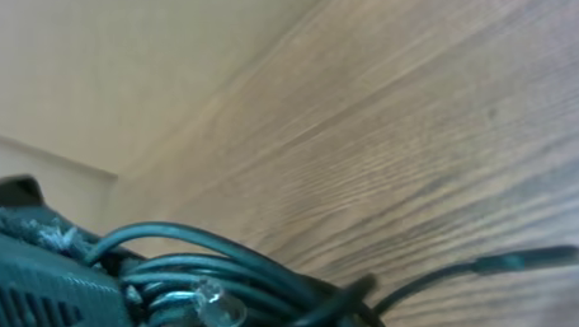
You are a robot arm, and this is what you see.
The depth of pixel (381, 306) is 26.5 centimetres.
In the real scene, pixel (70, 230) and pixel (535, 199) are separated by 21.7 centimetres, point to point.
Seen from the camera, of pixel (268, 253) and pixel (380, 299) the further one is pixel (268, 253).
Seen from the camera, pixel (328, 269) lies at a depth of 31.6 centimetres.
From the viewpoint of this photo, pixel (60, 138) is 77.5 centimetres away.
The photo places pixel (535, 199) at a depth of 21.7 centimetres.
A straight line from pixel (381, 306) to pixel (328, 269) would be 6.0 centimetres long.
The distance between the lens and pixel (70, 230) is 12.2 centimetres.
